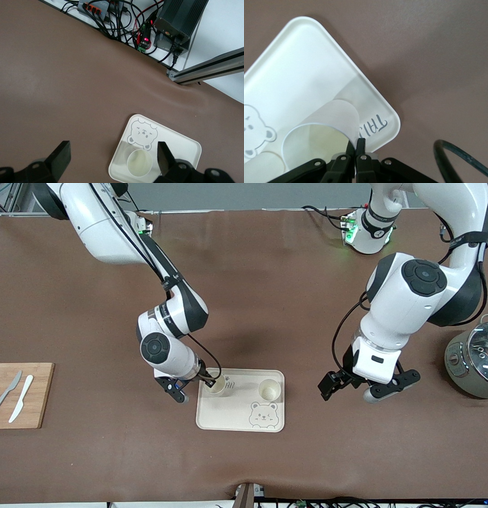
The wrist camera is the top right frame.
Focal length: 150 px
Operator: Which one is deeper in the image, point <338, 59> or point <257, 135>?
Robot: point <257, 135>
Operator: Distance, point <304, 157> to the tray seen at <301, 64>? In cm, please. Number only.
Robot: 12.9
Operator: Camera distance of the tray seen at <301, 64>? In cm, please. Number only.
Robot: 21.8
Operator: Based on this photo, what's the distance between point <257, 135> and point <338, 59>? In cm, please. Number only.
Robot: 20.5
Operator: In the actual world, point <363, 37> is how far from point <457, 24>? In cm, please. Number only.
Robot: 12.3
